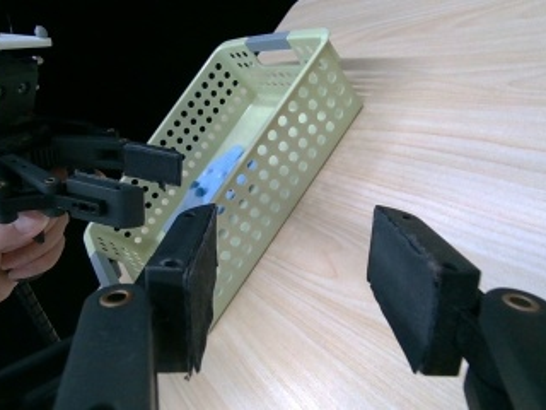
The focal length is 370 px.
Input: Let me check the distance from the grey handle at pixel (x=268, y=41) to the spot at (x=43, y=128). Answer in m. Reply in plain English.
Output: The actual distance between the grey handle at pixel (x=268, y=41) and the spot at (x=43, y=128) is close to 0.237 m.
Input: How far apart are the spot at (x=200, y=316) and the spot at (x=209, y=101) in real space, point to point? Answer in m. Reply in plain English.
Output: A string stretched from the spot at (x=200, y=316) to the spot at (x=209, y=101) would measure 0.454 m.
Input: Need to know the nearer one: the spot at (x=420, y=277) or the grey handle at pixel (x=268, y=41). Reply in plain English.
Output: Of the spot at (x=420, y=277) and the grey handle at pixel (x=268, y=41), nearest the camera position is the spot at (x=420, y=277).
Input: What's the range from the camera to the spot at (x=111, y=233)? Answer in m. Reply in plain English.
Output: From the lens, the spot at (x=111, y=233) is about 0.450 m away.
Input: At what distance from the camera does the spot at (x=120, y=217) appear? Answer in m. Reply in plain English.
Output: The camera is separated from the spot at (x=120, y=217) by 0.191 m.
